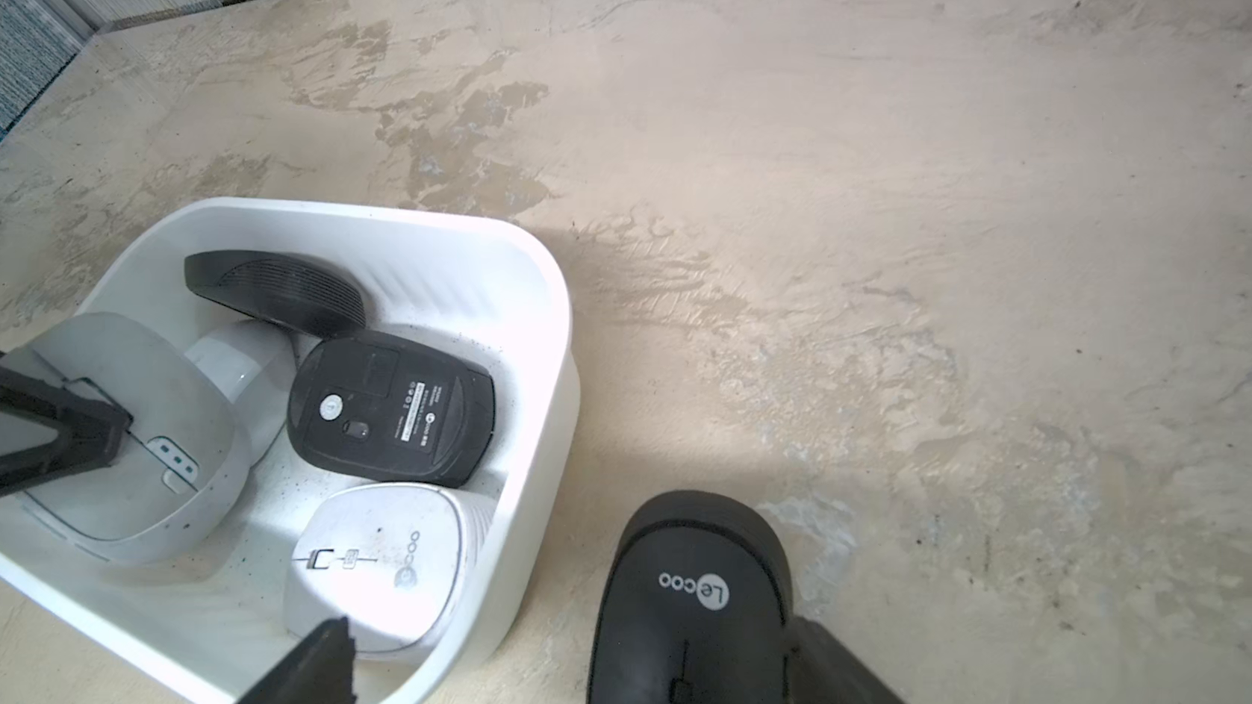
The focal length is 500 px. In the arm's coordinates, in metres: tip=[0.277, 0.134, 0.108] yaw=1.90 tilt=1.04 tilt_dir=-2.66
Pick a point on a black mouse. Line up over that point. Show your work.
Black mouse: at (688, 649)
Where the gripper would land: (626, 673)
Offset right in the picture ≈ 0.019 m
Offset up in the picture ≈ 0.005 m
Picture right, in the arm's axes = (cos(yaw), sin(yaw)) = (cos(1.90), sin(1.90)) = (-0.323, 0.946)
Picture up, in the arm's axes = (-sin(yaw), cos(yaw)) = (-0.946, -0.323)
Move = offset right · picture right + offset up · picture up = 0.019 · (-0.323, 0.946) + 0.005 · (-0.946, -0.323) = (-0.011, 0.016) m
Target = tip + move = (0.277, 0.134) + (-0.011, 0.016) = (0.266, 0.150) m
Length of the move = √((-0.011)² + 0.016²) = 0.019 m
Lined up before the move (within 0.02 m)? 0.019 < 0.02, so yes
